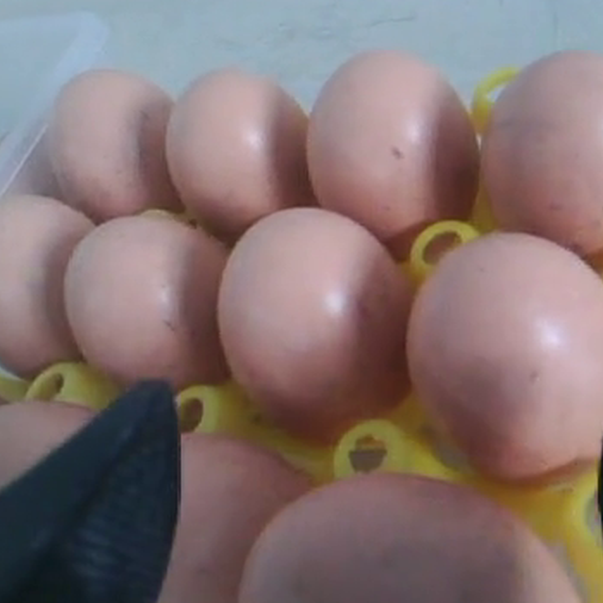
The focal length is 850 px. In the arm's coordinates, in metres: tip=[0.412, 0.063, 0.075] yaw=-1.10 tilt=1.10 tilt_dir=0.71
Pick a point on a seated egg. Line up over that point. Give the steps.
Seated egg: at (419, 578)
Where the gripper would land: (445, 488)
Error right in the image: about -0.004 m
Error up in the image: about -0.014 m
Image right, in the arm's axes = (cos(yaw), sin(yaw)) = (cos(-1.10), sin(-1.10)) = (0.454, -0.891)
Image up, in the arm's axes = (-sin(yaw), cos(yaw)) = (0.891, 0.454)
Move = error right * image right + error up * image up = -0.004 * (0.454, -0.891) + (-0.014) * (0.891, 0.454) = (-0.014, -0.003) m
New position = tip + move = (0.412, 0.063) + (-0.014, -0.003) = (0.398, 0.060) m
Length of the move = sqrt((-0.014)^2 + (-0.003)^2) = 0.014 m
Lined up to begin with (within 0.02 m)? 0.014 < 0.02, so yes
